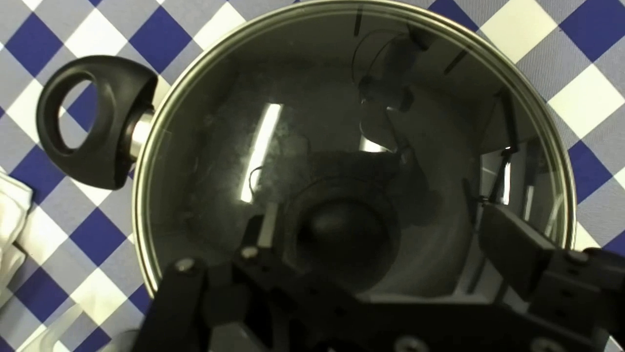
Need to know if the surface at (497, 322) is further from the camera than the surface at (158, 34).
No
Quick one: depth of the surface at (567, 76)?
That's 29.4 cm.
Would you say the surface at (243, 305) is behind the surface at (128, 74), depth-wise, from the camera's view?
No
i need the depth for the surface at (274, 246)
Depth: 12.5 cm.
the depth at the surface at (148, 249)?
It's about 22.1 cm away.
